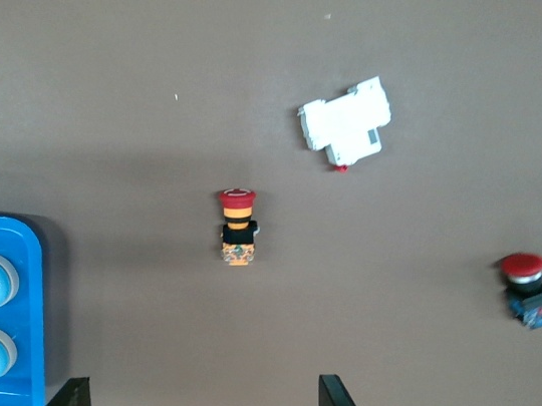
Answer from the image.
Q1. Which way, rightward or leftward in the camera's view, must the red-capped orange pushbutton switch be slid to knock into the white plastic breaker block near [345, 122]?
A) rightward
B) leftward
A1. A

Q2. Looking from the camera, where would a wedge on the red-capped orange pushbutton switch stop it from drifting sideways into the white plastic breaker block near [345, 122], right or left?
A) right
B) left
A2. A

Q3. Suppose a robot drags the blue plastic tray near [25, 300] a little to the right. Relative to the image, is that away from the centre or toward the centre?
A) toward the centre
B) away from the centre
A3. A

